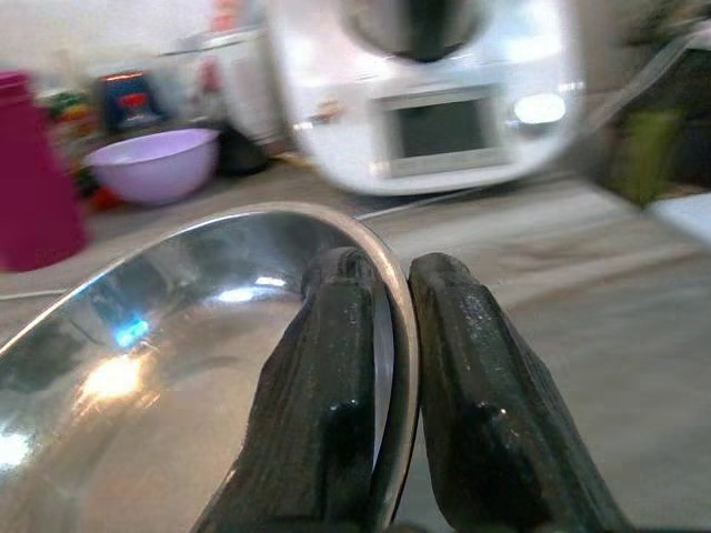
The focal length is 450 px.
Input: Is the surface at (107, 481) nearer the camera than the surface at (154, 312) is? (Y/N)
Output: Y
Input: camera-to-surface at (328, 142) minus camera-to-surface at (39, 382)? In m, please.
Output: by 0.252 metres
Input: Where along the depth axis is the surface at (228, 116), counting from the camera? In m, please.
Output: Estimated at 0.579 metres.
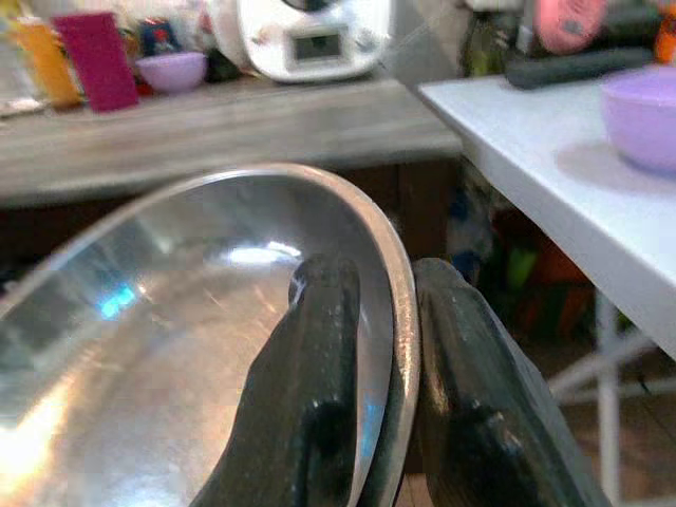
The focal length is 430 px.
Input: Where along the depth axis is the surface at (576, 236), counting from the camera? In m, please.
Output: Estimated at 0.302 metres.
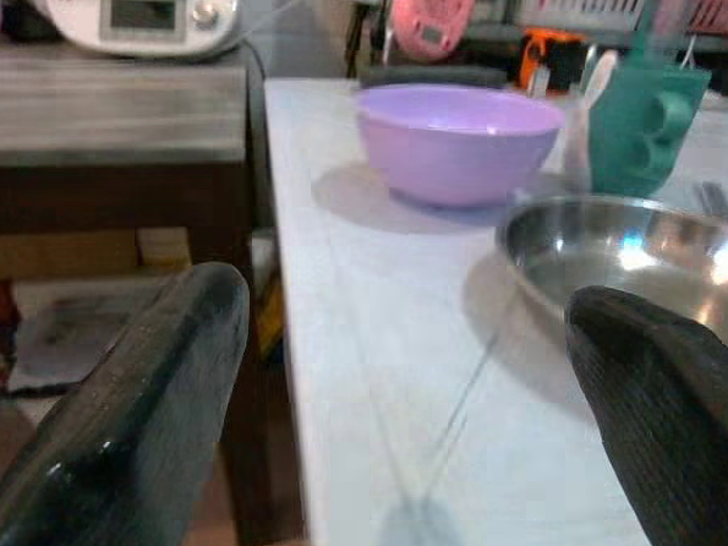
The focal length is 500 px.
Input: Where along the depth axis is the surface at (93, 64), counting from the camera? In m, please.
Output: Estimated at 0.714 metres.
